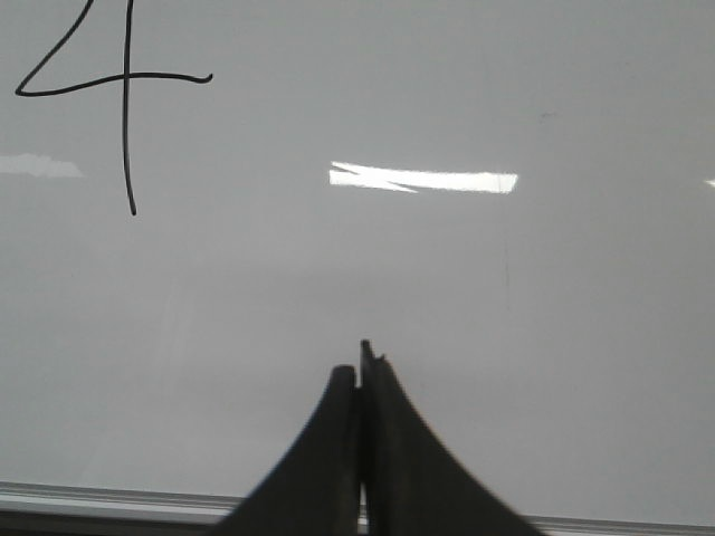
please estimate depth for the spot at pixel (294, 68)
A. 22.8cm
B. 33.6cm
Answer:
B
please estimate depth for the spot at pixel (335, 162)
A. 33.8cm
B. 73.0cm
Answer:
A
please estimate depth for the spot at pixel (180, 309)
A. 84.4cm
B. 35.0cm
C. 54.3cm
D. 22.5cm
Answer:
B
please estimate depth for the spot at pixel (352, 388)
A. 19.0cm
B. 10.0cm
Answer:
B
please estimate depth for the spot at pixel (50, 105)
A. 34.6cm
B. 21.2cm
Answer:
A
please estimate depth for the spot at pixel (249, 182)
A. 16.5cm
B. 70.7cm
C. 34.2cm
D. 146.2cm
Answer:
C
